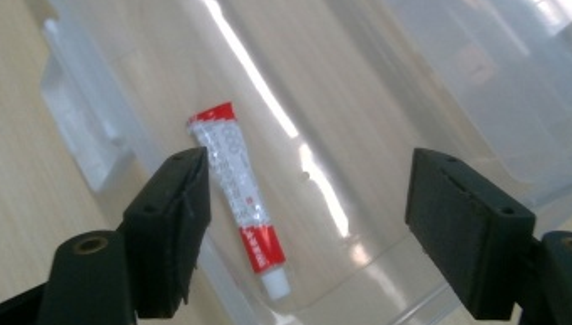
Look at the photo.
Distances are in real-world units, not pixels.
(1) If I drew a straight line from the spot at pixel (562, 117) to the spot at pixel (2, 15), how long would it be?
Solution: Just about 423mm.
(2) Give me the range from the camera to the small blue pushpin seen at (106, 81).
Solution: I can't spot any small blue pushpin.
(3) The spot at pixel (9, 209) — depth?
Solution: About 228mm.
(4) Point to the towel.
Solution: I don't see the towel anywhere in the frame.
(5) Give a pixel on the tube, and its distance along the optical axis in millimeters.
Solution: (241, 187), 231mm
